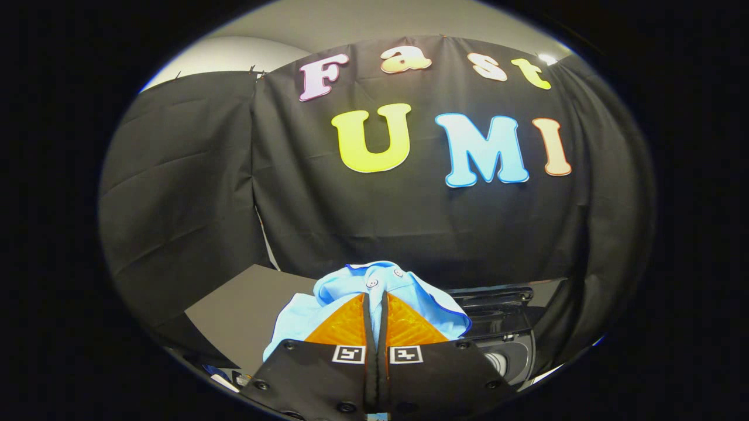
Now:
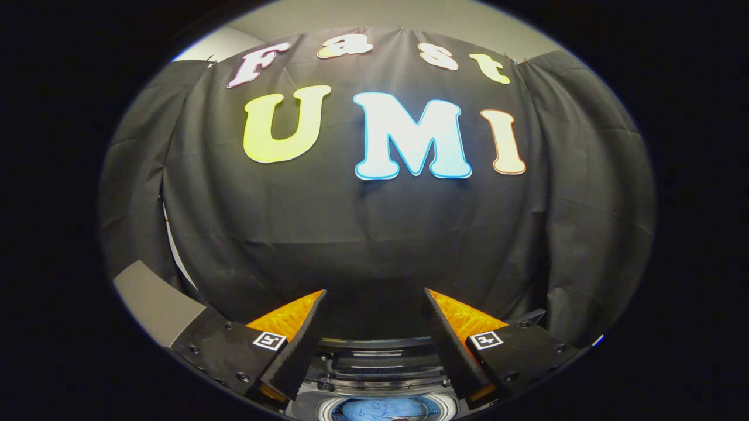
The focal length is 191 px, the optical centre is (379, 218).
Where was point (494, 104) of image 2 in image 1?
[541, 111]
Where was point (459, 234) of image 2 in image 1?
[520, 226]
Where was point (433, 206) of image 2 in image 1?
[501, 205]
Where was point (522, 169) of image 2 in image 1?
[568, 171]
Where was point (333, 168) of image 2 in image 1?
[424, 176]
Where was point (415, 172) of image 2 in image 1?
[488, 179]
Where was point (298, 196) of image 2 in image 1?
[399, 199]
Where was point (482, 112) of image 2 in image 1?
[533, 121]
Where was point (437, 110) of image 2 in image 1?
[500, 126]
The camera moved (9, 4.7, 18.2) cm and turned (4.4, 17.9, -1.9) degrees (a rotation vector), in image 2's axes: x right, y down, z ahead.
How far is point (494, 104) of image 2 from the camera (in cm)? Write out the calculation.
In image 1: (541, 111)
Lens distortion: too large to triangulate
Depth: about 50.8 cm
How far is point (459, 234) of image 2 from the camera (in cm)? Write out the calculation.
In image 1: (520, 226)
Lens distortion: too large to triangulate
Depth: about 56.0 cm
